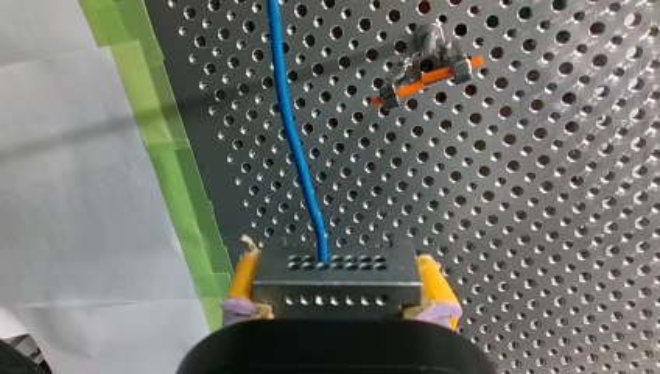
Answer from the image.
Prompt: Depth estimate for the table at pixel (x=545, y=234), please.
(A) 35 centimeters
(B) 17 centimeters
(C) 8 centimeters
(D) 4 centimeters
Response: (A)

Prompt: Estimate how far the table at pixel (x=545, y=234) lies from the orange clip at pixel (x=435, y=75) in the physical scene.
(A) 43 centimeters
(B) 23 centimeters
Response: (B)

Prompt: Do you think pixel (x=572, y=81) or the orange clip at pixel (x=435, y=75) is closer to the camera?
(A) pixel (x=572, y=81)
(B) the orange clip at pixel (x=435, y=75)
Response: (B)

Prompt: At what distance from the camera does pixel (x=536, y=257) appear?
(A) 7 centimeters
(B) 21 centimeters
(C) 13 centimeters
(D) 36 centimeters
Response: (D)

